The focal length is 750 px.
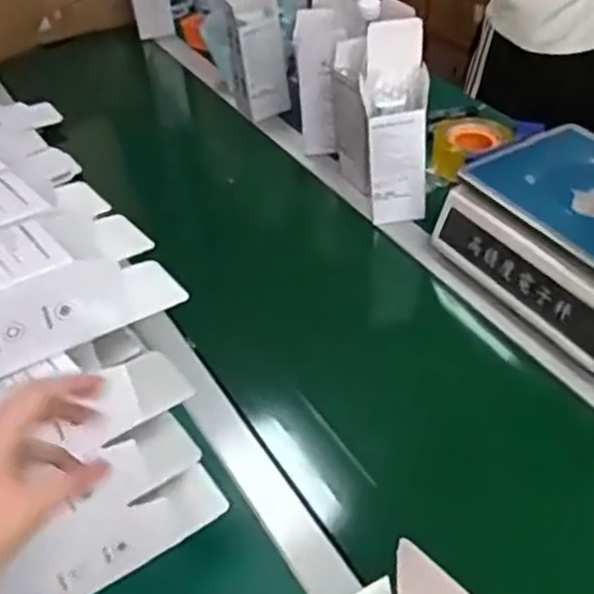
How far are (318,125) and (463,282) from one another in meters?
0.36

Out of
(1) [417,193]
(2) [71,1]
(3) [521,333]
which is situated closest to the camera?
(3) [521,333]

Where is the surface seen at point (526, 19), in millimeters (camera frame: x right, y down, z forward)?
(372, -450, 1202)

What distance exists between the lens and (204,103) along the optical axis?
5.449 feet

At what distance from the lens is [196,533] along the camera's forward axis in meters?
0.69

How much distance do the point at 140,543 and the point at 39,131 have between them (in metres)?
0.79

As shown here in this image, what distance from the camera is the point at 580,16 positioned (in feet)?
3.88

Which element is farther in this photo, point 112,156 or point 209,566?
point 112,156

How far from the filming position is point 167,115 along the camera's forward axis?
1645mm

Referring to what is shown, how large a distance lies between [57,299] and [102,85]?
124.2 cm

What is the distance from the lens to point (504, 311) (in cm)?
84.4

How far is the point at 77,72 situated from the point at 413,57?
3.175 feet

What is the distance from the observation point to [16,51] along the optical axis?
1.50 metres

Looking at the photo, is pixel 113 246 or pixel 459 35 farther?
pixel 459 35

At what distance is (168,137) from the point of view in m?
1.70

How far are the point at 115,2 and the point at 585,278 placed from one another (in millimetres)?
1156

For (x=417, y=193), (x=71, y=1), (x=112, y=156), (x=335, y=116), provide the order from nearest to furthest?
(x=417, y=193), (x=335, y=116), (x=71, y=1), (x=112, y=156)

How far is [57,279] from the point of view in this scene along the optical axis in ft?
1.83

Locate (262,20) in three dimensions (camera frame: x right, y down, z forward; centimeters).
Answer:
(-5.2, -42.0, 114.4)

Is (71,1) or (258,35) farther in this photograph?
(71,1)

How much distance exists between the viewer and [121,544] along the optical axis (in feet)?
2.13

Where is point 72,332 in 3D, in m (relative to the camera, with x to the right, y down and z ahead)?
(-0.173, 0.027, 0.583)

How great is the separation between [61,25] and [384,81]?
0.87 meters
